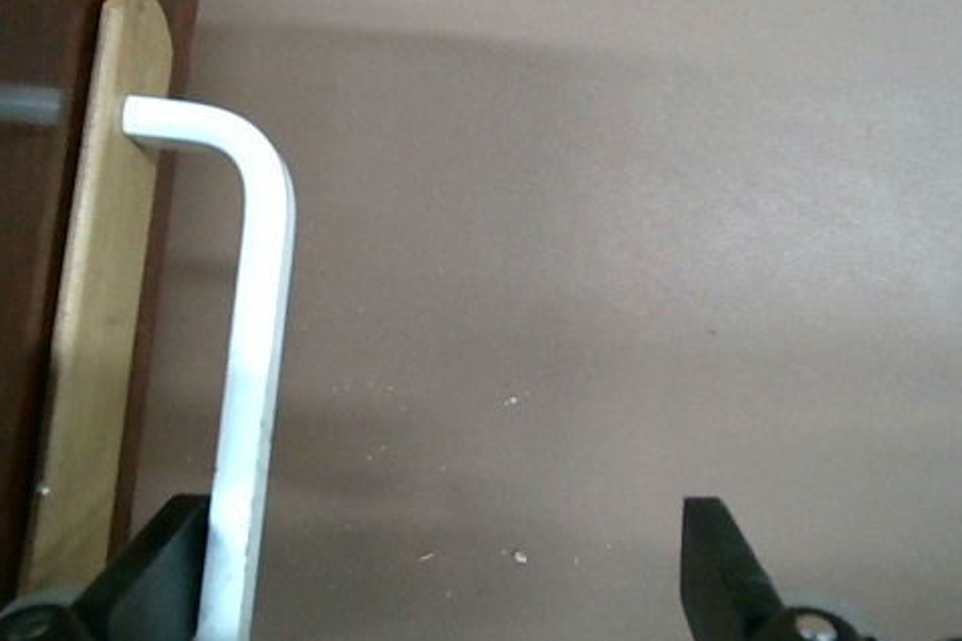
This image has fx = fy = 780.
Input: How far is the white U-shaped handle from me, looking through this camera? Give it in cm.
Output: 14.1
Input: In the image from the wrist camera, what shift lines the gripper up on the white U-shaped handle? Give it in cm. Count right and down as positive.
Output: (-5.2, -8.6)
